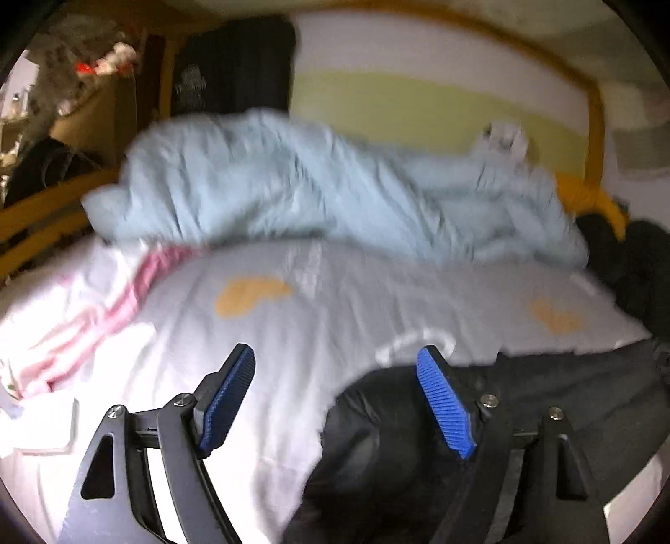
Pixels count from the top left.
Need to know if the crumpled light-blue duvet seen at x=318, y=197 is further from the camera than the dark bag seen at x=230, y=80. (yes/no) No
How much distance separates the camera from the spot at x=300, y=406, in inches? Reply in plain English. Seen from the camera, the spot at x=300, y=406 lies at a depth of 9.6 inches.
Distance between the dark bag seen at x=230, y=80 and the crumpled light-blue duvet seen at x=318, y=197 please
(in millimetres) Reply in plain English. A straight line from the dark bag seen at x=230, y=80 to the crumpled light-blue duvet seen at x=318, y=197 would be 646 millimetres long.
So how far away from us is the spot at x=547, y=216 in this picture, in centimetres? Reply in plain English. Along the camera's viewing axis, the spot at x=547, y=216 is 53.8 centimetres out.
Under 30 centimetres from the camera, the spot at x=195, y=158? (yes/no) No
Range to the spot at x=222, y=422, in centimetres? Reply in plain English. The spot at x=222, y=422 is at a depth of 7.0 centimetres.
